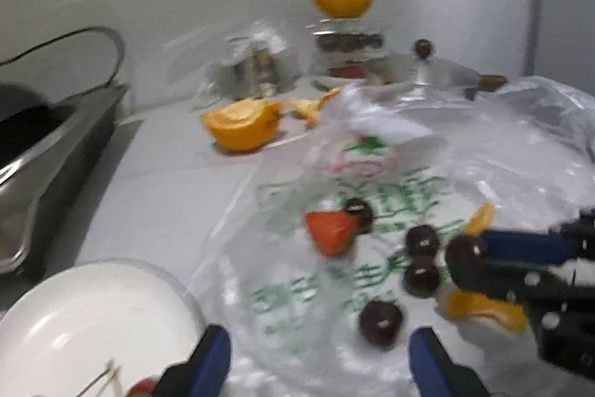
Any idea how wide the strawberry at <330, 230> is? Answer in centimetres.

roughly 3.1 centimetres

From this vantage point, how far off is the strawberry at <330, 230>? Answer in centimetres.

About 24.0 centimetres.

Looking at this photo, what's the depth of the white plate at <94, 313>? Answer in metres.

Maybe 0.208 metres.

